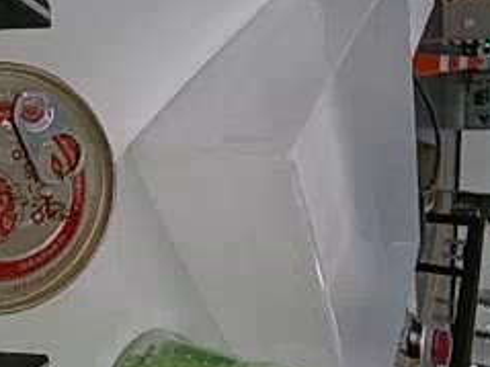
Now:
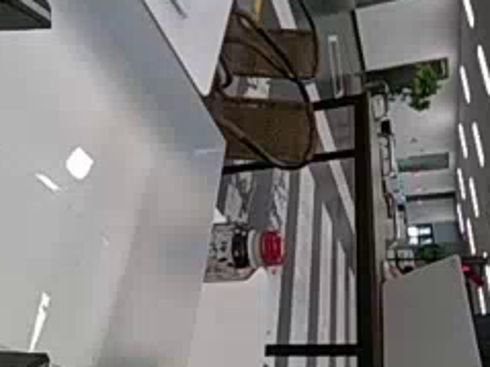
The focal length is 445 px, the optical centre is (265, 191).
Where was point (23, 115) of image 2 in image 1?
[307, 184]
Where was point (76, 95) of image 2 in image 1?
[330, 175]
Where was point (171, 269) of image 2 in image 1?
[366, 340]
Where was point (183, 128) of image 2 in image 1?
[391, 220]
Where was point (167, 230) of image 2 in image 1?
[362, 304]
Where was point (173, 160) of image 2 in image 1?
[370, 245]
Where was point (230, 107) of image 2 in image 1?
hidden
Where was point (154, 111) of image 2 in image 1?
[374, 201]
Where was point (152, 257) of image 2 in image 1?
[347, 324]
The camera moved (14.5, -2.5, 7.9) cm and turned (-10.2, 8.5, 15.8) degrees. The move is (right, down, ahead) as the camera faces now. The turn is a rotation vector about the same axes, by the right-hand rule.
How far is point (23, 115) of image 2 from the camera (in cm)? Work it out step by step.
Match in image 1: (307, 184)
Lens distortion: small
With the camera's turn undone = (307, 184) rotated by (10.2, -8.5, -15.8) degrees = (227, 102)
Shift in x = 227 - 23 = 204 px
Pixels from centre = 227 - 265 = -38 px
Depth = (focal length * move right - pixels from centre * move ahead) / shift = (445 * 14.5 - (-38) * 7.9) / 204 = (6452.5 - (-300.2)) / 204 = 6752.7 / 204 = 33.1 cm
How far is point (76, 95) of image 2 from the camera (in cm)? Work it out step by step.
Match in image 1: (330, 175)
Lens distortion: small
With the camera's turn undone = (330, 175) rotated by (10.2, -8.5, -15.8) degrees = (247, 87)
Shift in x = 247 - 76 = 171 px
Pixels from centre = 247 - 265 = -18 px
Depth = (focal length * move right - pixels from centre * move ahead) / shift = (445 * 14.5 - (-18) * 7.9) / 171 = (6452.5 - (-142.2)) / 171 = 6594.7 / 171 = 38.6 cm
